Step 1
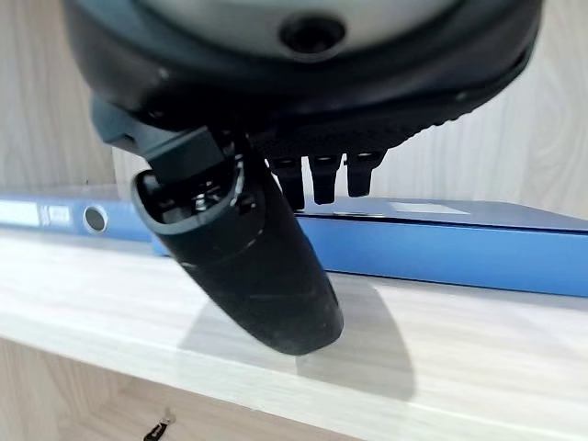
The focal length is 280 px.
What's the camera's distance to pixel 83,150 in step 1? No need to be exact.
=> About 45 centimetres
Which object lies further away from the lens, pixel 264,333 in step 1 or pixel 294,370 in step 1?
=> Pixel 294,370 in step 1
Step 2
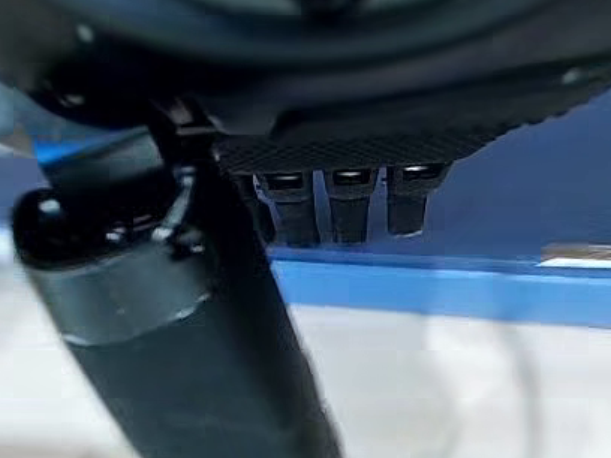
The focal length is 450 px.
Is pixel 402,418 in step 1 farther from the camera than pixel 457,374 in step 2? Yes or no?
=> No
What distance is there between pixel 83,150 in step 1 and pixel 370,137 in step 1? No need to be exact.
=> About 54 centimetres
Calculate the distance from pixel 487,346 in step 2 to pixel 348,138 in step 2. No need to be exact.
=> About 17 centimetres
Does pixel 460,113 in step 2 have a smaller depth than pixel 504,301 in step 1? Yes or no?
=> Yes
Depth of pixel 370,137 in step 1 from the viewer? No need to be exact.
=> About 7 centimetres
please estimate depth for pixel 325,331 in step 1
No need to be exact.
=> About 9 centimetres
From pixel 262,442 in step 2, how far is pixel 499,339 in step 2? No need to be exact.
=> About 17 centimetres
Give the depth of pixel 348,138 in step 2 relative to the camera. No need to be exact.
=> About 7 centimetres
